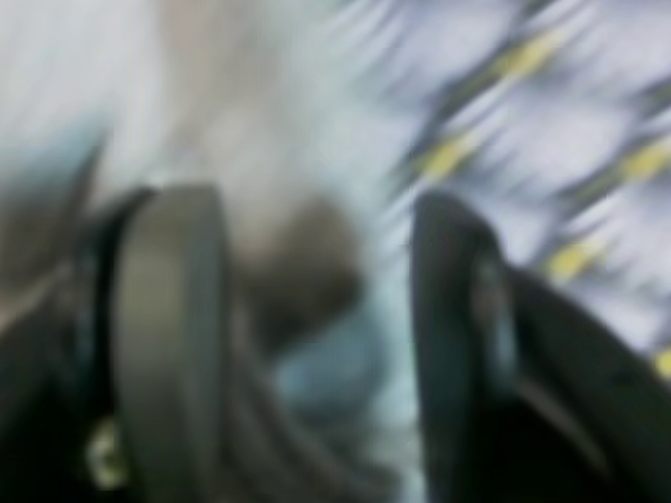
What's the range from the camera to point [323, 460] (cm)? Answer in a sentence.
Answer: The range from the camera to point [323, 460] is 16.1 cm.
Estimate how far from the lens point [537, 205] is. In cm, please. Answer in a sentence.
Answer: From the lens, point [537, 205] is about 17.0 cm away.
distance camera point [545, 422]
In cm, please. Answer in a sentence.
Answer: The z-distance from the camera to point [545, 422] is 8.0 cm.
I need to know if point [311, 42] is closer than 8 cm to the camera. (yes/no)
Answer: No.
7.8 cm: is point [407, 134] farther than that from the camera? (yes/no)
Answer: Yes.
Looking at this photo, what's the depth of point [285, 31] (cm)? Answer in a sentence.
Answer: The estimated depth of point [285, 31] from the camera is 16.7 cm.
